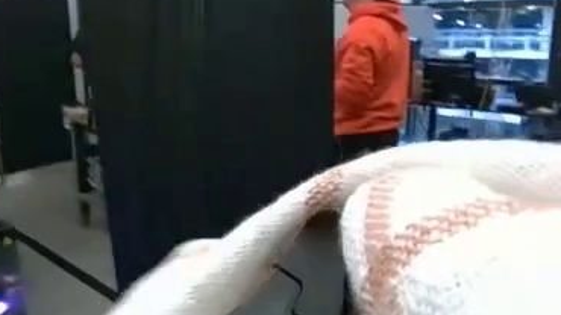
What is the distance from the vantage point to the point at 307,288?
0.222 ft

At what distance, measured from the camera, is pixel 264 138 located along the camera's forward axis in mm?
1232

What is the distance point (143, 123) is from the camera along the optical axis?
161.8cm

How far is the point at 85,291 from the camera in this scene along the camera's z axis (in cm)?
282.4

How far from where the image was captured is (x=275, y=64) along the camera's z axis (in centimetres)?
114.9

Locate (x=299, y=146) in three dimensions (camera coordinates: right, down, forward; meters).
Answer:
(0.045, -0.027, 1.150)

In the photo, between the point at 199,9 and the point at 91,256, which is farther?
the point at 91,256

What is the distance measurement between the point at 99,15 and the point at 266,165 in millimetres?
848

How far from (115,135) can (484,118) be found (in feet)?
10.189

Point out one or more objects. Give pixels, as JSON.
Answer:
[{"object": "orange hoodie", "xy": [373, 59]}, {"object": "cloth", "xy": [522, 246]}]

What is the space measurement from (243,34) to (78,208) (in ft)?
11.107

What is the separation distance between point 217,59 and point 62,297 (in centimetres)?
206.2

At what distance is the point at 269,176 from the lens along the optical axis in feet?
4.097

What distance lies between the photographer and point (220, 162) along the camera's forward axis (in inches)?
54.36

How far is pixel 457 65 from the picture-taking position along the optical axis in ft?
12.859

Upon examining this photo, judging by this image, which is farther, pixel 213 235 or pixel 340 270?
pixel 213 235

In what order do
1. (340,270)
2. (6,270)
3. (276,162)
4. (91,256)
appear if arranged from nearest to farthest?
1. (340,270)
2. (276,162)
3. (6,270)
4. (91,256)

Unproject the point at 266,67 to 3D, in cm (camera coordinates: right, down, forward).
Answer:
(-3.4, -21.6, 117.1)
